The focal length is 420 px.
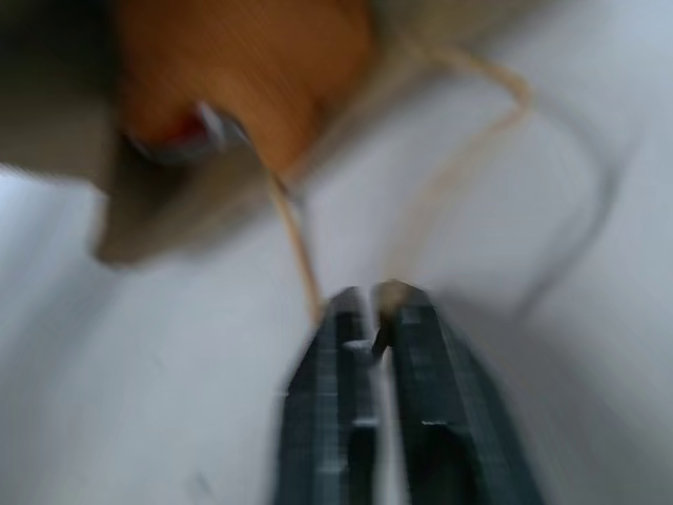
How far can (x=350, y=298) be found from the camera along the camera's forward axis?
89 millimetres

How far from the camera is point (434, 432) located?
0.201ft

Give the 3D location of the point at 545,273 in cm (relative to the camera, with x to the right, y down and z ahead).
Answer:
(4.8, 0.5, 9.3)

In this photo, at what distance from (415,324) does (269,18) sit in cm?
8.7

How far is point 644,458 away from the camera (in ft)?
0.231

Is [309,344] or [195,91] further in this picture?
[195,91]

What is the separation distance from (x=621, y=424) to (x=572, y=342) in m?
0.016

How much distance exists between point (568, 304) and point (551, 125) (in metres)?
0.045

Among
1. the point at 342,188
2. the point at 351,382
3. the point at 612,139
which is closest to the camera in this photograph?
the point at 351,382

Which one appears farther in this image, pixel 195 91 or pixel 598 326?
pixel 195 91

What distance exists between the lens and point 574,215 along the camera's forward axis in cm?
9.4

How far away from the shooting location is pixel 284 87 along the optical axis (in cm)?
11.5

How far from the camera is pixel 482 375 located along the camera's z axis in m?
0.068

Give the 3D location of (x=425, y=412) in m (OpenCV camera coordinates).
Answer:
(0.014, 0.024, 0.062)

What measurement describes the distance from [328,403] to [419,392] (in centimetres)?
1.4

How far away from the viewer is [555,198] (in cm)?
9.7

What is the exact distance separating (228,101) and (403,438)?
9.9cm

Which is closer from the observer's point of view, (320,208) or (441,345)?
(441,345)

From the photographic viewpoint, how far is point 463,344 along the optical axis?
0.073m

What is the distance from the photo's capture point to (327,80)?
11.9 cm

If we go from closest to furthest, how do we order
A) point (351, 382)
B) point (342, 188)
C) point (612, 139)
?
point (351, 382) → point (612, 139) → point (342, 188)

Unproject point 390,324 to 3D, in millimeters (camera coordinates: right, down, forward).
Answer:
(12, 14, 83)
